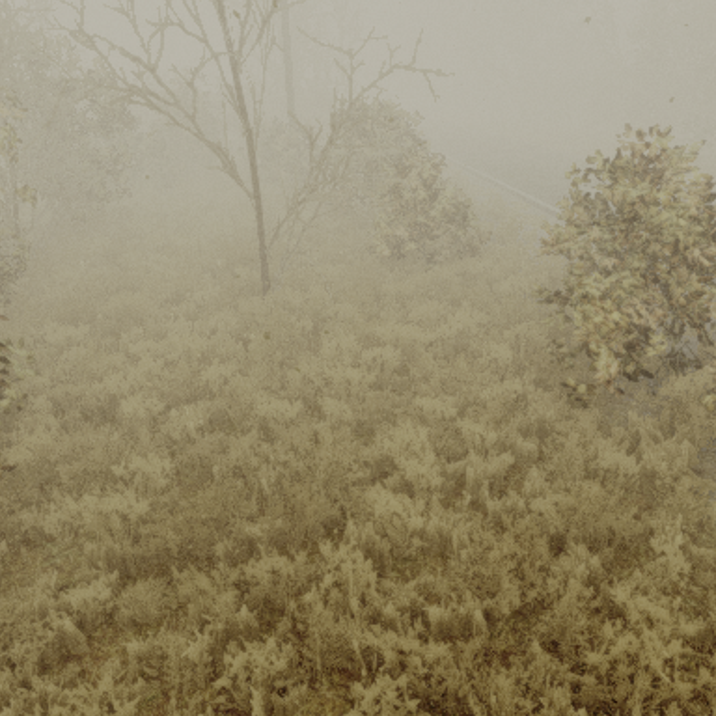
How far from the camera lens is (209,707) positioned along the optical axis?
411cm

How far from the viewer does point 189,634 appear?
457cm

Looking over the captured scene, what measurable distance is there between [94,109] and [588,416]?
12727 millimetres

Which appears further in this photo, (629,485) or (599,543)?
(629,485)

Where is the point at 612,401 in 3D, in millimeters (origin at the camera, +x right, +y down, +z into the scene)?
(3354, 554, 7625)

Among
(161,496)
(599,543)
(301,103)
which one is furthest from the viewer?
(301,103)

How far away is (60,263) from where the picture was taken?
12.3 m

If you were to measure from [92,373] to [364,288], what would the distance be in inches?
174

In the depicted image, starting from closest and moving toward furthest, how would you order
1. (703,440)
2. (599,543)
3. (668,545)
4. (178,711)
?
(178,711)
(668,545)
(599,543)
(703,440)

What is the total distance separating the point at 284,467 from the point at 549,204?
14750 mm

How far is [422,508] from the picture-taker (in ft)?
18.0

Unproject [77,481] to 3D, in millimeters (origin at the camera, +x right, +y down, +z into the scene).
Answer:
(-2599, 1125, 6017)

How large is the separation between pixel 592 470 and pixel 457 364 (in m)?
2.05

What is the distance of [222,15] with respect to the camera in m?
8.58

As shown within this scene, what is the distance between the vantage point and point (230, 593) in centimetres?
455

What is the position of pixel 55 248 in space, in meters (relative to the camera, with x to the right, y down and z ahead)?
(-6.64, -2.49, 13.73)

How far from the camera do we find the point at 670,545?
16.1 ft

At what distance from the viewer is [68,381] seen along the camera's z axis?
8512 millimetres

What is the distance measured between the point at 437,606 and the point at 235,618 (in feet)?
5.16

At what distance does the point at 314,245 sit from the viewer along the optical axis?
543 inches

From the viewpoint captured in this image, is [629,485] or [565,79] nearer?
[629,485]

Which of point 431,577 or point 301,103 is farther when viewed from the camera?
point 301,103
